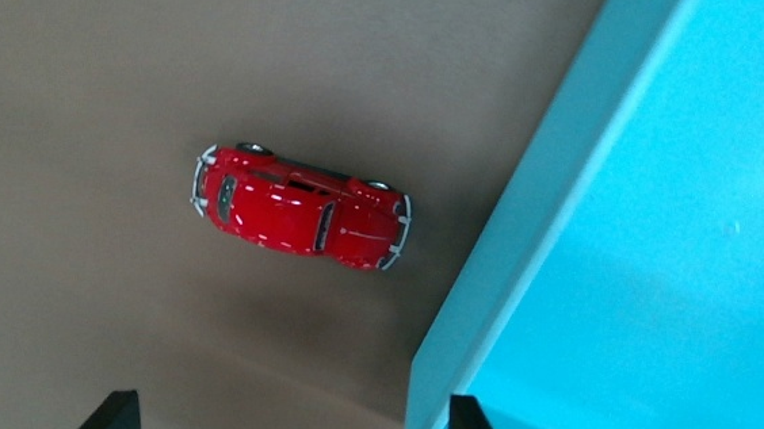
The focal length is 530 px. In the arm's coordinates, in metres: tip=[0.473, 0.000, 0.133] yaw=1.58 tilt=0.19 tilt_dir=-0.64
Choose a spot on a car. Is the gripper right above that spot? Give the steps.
Car: at (278, 202)
Going straight down, the gripper lands at: (339, 259)
Offset right in the image ≈ -0.027 m
Offset up in the image ≈ 0.041 m
Image right, in the arm's axes = (cos(yaw), sin(yaw)) = (cos(1.58), sin(1.58)) = (-0.009, 1.000)
Image up, in the arm's axes = (-sin(yaw), cos(yaw)) = (-1.000, -0.009)
Move = offset right × image right + offset up × image up = -0.027 × (-0.009, 1.000) + 0.041 × (-1.000, -0.009) = (-0.041, -0.027) m
New position = tip + move = (0.473, 0.000) + (-0.041, -0.027) = (0.432, -0.027) m
Length of the move = √((-0.041)² + (-0.027)²) = 0.049 m
Lined up (within 0.02 m)? 0.049 ≥ 0.02, so no
